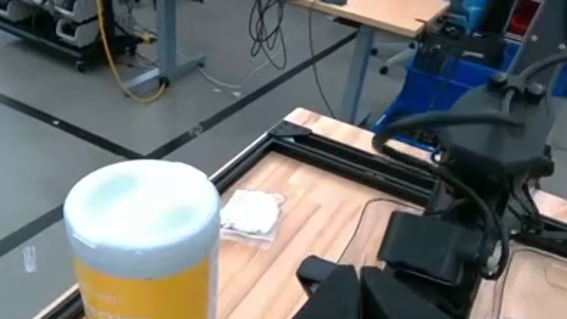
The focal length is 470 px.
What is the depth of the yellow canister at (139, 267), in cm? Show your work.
Real span ≈ 9.5 cm
Endpoints: (75, 267), (216, 267)
Span in the image = 216 − 75 = 141 px
Distance from the camera = focal length × real span / span in the image = 470 × 9.5 / 141 = 31.7 cm
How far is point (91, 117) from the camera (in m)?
2.431
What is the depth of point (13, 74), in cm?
263.7
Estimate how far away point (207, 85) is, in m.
2.961
